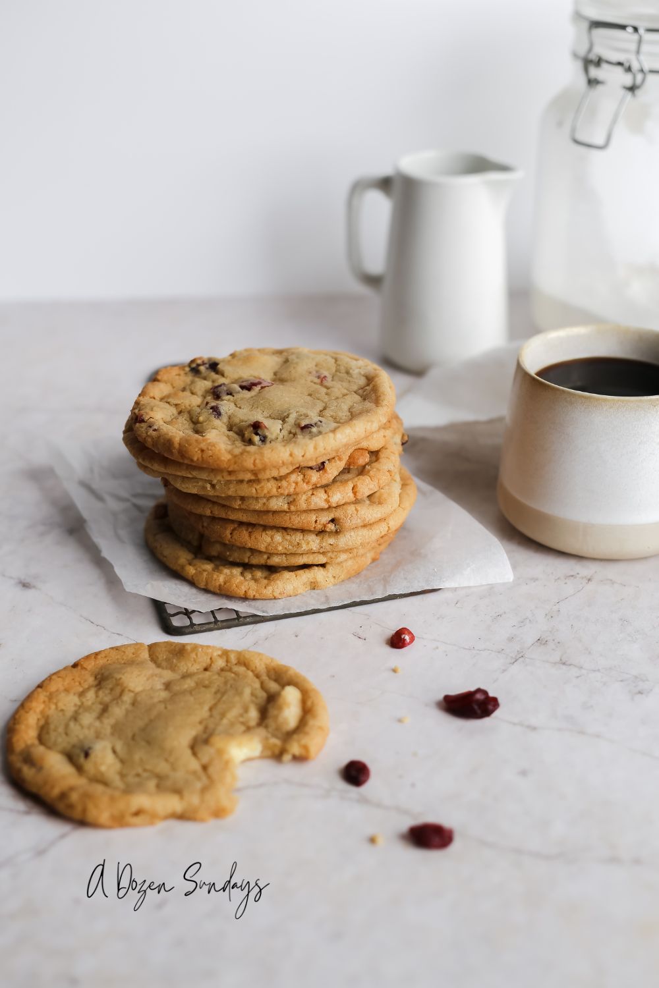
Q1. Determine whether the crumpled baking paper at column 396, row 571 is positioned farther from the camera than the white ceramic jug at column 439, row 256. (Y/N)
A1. N

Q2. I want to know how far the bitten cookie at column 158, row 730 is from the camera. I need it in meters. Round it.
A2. ~0.48 m

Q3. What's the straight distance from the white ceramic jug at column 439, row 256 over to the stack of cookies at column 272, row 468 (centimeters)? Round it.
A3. ~22 cm

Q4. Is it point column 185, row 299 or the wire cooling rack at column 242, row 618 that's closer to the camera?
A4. the wire cooling rack at column 242, row 618

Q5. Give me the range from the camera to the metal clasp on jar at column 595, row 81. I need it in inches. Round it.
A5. ~27 in

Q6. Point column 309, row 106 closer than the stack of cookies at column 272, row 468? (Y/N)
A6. N

